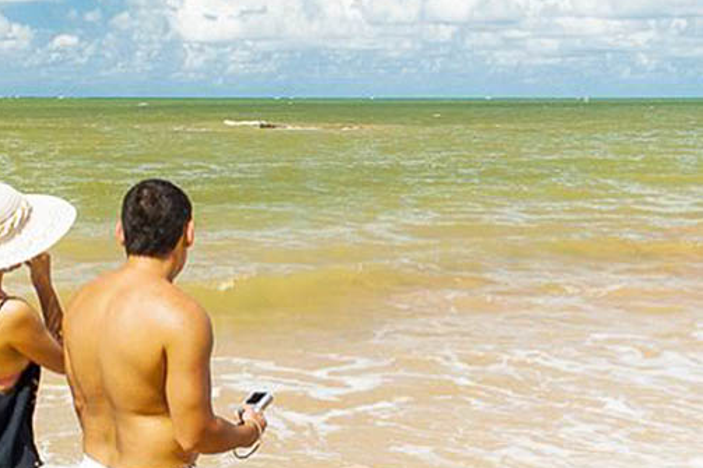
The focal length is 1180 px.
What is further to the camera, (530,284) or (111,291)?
(530,284)

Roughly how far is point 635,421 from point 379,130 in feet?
195

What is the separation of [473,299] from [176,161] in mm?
24302

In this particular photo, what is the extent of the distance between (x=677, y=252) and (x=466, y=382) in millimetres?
9114

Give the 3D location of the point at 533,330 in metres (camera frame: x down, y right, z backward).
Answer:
(0.98, 1.83, -11.97)

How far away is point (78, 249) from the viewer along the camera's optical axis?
17.5 meters

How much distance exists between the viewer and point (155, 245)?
3.39 meters

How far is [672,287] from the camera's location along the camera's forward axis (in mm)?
14686

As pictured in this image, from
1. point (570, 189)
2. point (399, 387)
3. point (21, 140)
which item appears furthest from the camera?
point (21, 140)

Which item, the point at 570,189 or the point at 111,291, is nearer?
the point at 111,291

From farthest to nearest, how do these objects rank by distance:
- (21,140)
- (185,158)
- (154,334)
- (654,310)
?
(21,140)
(185,158)
(654,310)
(154,334)

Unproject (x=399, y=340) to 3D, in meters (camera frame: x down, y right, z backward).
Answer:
(1.05, 0.46, -11.59)

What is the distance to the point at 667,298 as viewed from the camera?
45.4 feet

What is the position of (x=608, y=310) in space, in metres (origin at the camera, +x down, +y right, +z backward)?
(0.85, 2.82, -13.06)

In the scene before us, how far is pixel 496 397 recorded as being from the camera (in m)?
9.12

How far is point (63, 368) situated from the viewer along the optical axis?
364 cm

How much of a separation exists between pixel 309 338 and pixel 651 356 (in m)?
3.28

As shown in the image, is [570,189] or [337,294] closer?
[337,294]

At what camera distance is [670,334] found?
1161cm

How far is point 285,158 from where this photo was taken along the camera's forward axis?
38.9m

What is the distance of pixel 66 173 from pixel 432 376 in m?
24.5

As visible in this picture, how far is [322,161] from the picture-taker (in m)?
37.8

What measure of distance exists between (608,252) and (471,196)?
8.56 m
